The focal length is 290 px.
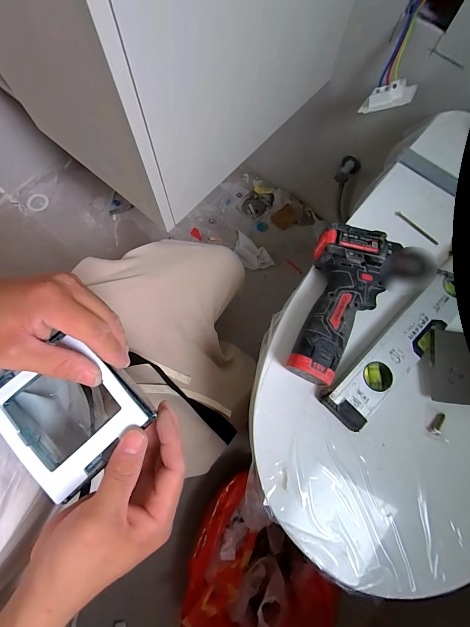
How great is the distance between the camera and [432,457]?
331 millimetres

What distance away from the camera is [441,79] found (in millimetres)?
493

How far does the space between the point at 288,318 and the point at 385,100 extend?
421 millimetres

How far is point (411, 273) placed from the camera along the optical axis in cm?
37.5

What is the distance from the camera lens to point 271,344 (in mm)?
366

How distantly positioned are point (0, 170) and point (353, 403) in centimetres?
115.0

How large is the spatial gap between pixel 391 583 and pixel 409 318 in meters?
0.279

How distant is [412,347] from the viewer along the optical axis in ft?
1.134

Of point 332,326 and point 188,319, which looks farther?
point 188,319

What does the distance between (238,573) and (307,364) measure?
0.539 m

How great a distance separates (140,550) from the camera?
214mm

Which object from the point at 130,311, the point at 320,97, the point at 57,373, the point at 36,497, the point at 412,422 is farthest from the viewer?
the point at 320,97

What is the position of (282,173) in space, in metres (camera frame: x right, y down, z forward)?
(0.145, -0.428, 0.880)

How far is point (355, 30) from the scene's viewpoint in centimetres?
58.5

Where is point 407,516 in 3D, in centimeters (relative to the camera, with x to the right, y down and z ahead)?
(18.8, 22.2, 31.5)

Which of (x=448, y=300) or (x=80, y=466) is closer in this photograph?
(x=80, y=466)

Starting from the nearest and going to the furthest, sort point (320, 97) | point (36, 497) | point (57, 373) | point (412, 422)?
point (57, 373) < point (36, 497) < point (412, 422) < point (320, 97)

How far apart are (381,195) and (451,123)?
0.621ft

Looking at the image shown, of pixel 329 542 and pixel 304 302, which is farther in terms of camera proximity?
pixel 304 302

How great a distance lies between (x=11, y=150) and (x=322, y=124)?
2.871 feet

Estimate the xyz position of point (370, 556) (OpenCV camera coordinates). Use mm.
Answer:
(140, 251, 298)

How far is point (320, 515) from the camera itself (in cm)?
31.1

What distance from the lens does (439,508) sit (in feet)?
1.060
